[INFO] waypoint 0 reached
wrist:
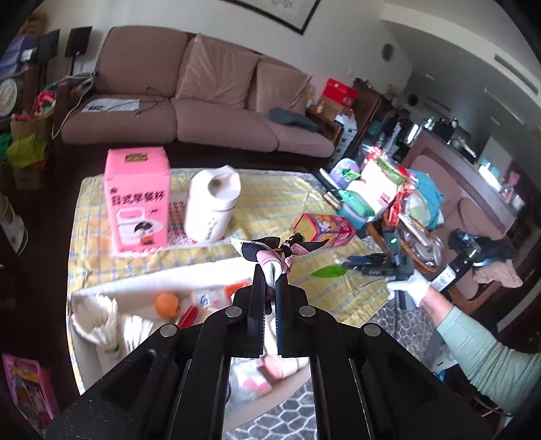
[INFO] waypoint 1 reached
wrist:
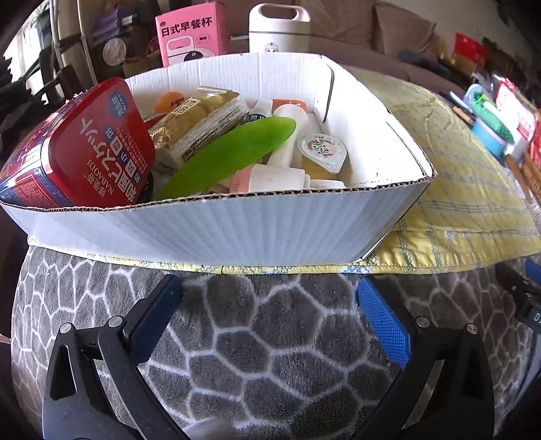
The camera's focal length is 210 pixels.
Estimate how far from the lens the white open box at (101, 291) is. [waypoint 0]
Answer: about 19.0 cm
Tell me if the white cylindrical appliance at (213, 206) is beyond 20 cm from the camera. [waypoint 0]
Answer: yes
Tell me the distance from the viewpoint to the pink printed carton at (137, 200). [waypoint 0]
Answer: about 25.6 cm
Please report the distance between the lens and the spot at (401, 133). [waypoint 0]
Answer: about 280.6 cm
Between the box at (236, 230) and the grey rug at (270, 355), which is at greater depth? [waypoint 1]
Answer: the grey rug
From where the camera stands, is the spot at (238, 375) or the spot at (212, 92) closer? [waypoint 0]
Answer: the spot at (238, 375)
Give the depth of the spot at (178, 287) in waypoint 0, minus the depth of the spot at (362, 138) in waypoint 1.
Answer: 16.4 cm
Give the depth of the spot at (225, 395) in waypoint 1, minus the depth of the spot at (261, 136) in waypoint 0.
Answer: -111.0 cm
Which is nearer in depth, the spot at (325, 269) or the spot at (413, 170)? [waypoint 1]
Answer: the spot at (413, 170)
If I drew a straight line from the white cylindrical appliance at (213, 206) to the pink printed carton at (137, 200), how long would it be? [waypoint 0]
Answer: about 12.5 cm
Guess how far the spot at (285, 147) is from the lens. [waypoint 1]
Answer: about 13.0 cm
